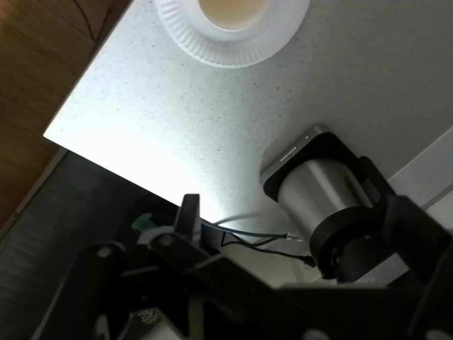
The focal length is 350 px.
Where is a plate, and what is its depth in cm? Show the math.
Position in the image: (225, 48)
Opposite edges: (169, 34), (293, 34)
Apparent size = 293 − 169 = 124 px
Real size ≈ 18.9 cm
Depth = focal length × real size / apparent size = 350 × 18.9 / 124 = 53.3 cm
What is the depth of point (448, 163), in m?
0.704
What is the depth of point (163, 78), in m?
0.545
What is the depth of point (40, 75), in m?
1.340
